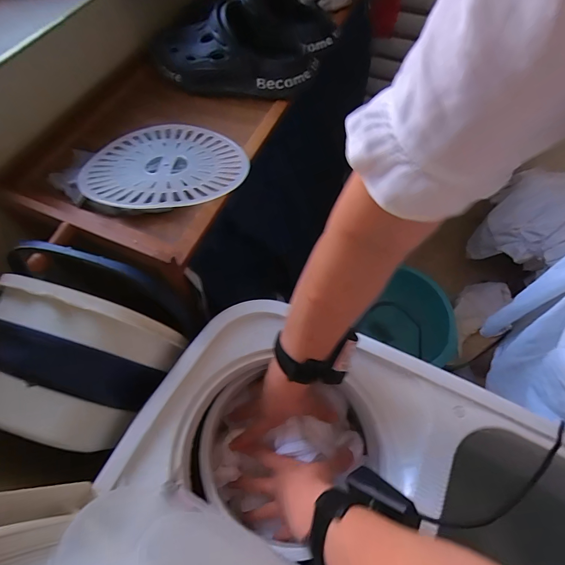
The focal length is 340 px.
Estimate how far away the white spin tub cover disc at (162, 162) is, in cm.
47.2
